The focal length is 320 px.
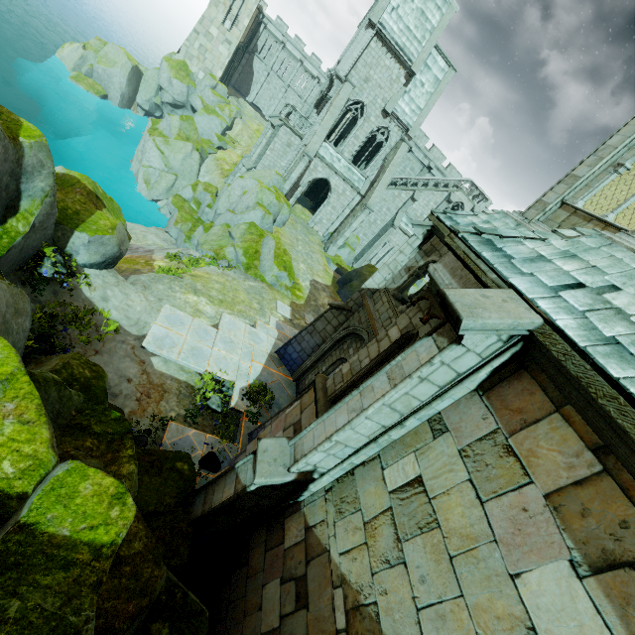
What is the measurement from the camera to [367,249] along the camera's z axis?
35750mm

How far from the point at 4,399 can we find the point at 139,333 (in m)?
7.18

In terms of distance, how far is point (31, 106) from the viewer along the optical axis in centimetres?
3747

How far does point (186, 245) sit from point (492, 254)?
2374 cm

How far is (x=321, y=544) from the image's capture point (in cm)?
512

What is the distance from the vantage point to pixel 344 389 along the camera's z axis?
22.2ft

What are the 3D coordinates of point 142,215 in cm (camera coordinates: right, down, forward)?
(-1682, -977, 3050)

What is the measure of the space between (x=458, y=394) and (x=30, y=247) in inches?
400

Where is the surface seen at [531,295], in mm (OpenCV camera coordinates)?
(2656, -277, 3943)

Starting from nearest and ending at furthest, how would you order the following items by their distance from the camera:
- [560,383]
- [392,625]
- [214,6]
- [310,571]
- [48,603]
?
[48,603]
[560,383]
[392,625]
[310,571]
[214,6]

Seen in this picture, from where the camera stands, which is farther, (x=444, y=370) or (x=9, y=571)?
(x=444, y=370)

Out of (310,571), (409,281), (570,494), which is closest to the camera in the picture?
(570,494)

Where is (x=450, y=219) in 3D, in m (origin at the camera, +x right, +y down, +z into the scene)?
(4.14, -3.03, 9.86)

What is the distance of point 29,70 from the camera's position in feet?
124

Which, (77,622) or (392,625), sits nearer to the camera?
(77,622)

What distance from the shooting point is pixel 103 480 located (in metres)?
3.43

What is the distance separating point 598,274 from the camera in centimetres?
411

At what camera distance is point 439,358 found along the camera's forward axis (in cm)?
410

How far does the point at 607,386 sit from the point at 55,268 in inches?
455

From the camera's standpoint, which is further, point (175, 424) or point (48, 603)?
point (175, 424)

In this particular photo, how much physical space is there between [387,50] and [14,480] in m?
33.6

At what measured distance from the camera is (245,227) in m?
21.1

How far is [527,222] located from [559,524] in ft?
27.0
